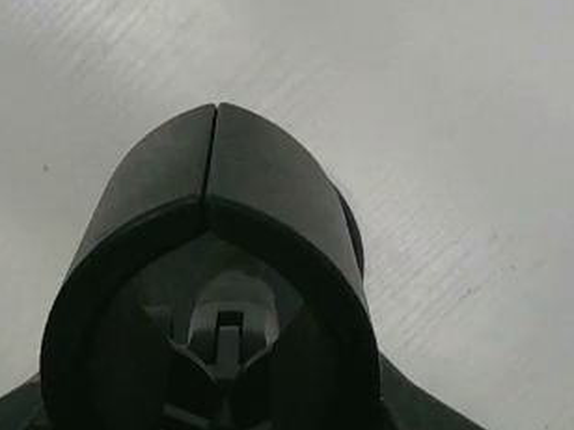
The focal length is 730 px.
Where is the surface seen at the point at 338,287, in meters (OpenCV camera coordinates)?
(0.007, 0.011, 0.106)

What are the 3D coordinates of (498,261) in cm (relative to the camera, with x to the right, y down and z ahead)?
(9.8, 2.2, 34.5)

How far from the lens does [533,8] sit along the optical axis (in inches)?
13.25

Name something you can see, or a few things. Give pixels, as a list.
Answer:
- black split-ring clip (211, 239)

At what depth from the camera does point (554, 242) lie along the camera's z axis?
0.346 m

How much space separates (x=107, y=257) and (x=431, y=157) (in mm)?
256

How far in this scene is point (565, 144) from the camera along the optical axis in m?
0.342

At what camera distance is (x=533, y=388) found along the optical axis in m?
0.350

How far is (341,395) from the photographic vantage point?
11.1cm

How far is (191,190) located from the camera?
10.6cm

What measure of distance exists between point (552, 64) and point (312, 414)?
270mm

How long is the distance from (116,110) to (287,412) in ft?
0.770

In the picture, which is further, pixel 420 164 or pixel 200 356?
pixel 420 164

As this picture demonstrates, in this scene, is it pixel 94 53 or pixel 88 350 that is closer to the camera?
pixel 88 350

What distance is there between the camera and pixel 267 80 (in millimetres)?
332

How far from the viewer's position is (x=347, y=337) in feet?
0.354

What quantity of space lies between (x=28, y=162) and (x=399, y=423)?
0.275 m

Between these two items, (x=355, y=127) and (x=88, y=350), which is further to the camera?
(x=355, y=127)
